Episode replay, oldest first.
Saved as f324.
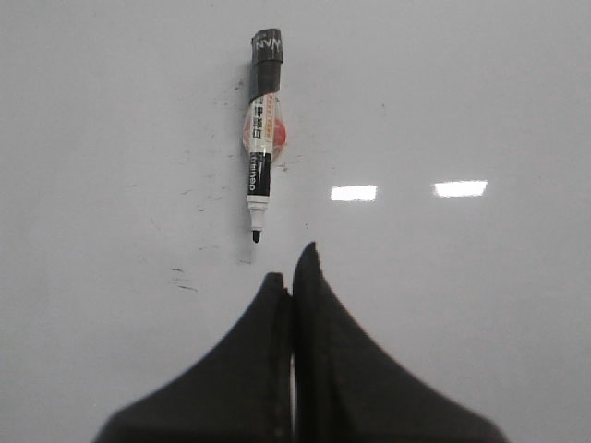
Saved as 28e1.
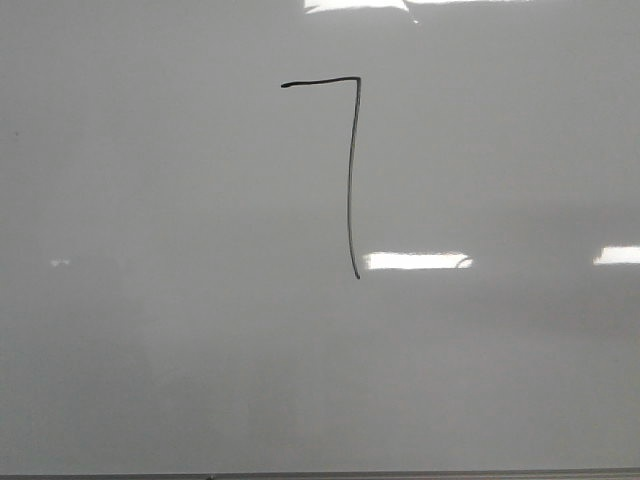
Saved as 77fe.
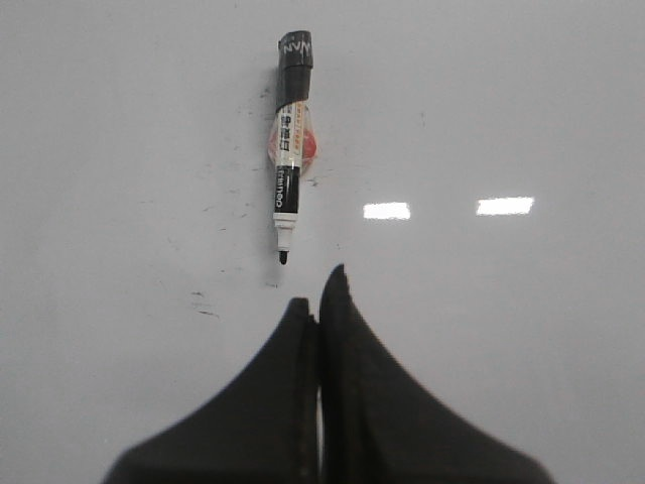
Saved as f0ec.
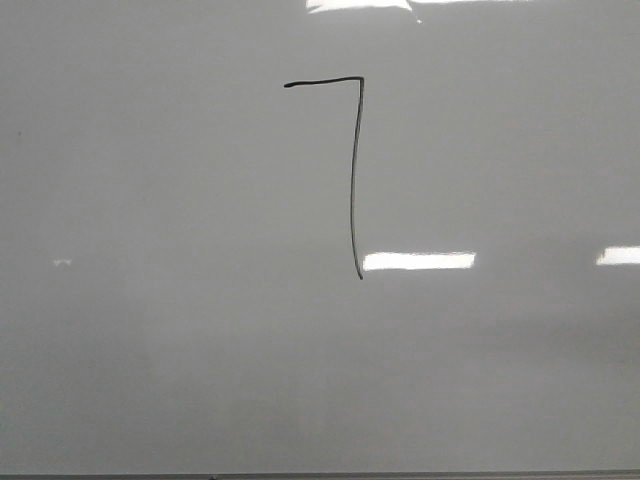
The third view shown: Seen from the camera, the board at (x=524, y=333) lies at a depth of 30.1 centimeters.
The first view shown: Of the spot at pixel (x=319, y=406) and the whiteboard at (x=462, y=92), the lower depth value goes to the spot at pixel (x=319, y=406).
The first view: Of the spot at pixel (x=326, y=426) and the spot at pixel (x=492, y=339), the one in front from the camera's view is the spot at pixel (x=326, y=426).
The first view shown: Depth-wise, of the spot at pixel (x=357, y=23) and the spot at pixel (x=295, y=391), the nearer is the spot at pixel (x=295, y=391).
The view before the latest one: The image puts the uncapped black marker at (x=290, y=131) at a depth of 29.5 centimeters.
